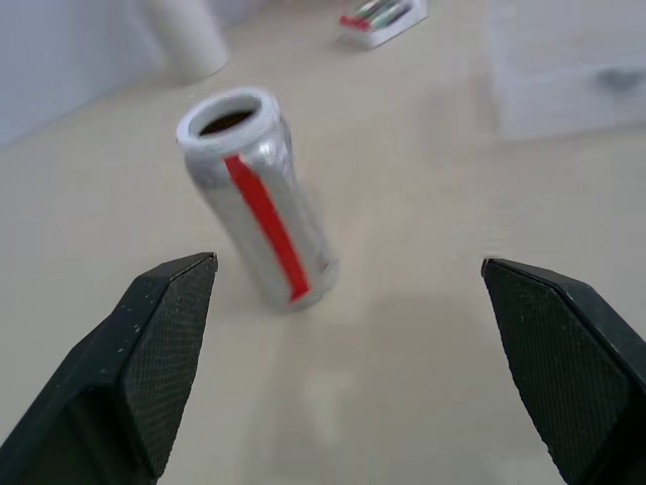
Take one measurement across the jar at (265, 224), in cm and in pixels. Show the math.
Real size ≈ 10.8 cm
Opposite edges: (218, 95), (296, 308)
Size in the image = √((296 - 218)² + (308 - 95)²) = 227 px
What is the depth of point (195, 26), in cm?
47.9
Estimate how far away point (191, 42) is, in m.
0.488
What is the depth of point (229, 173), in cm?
14.9
